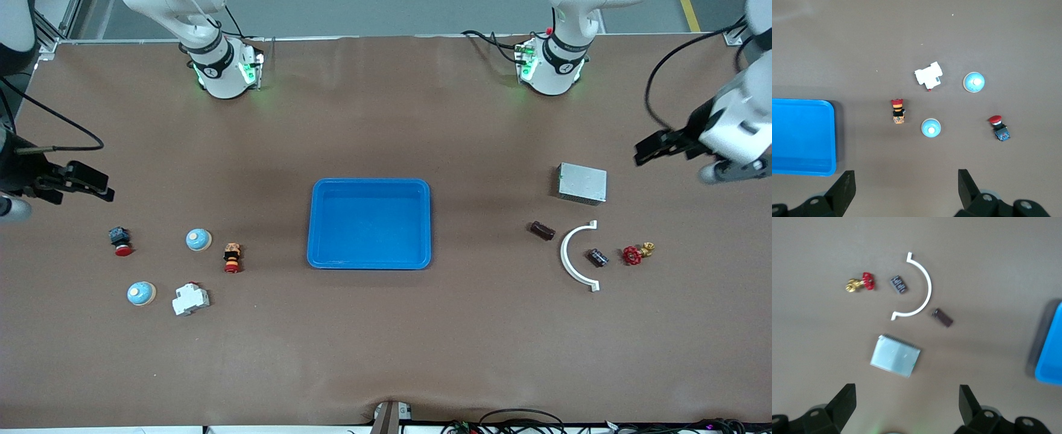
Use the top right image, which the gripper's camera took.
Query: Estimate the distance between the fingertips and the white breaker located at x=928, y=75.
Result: 402 mm
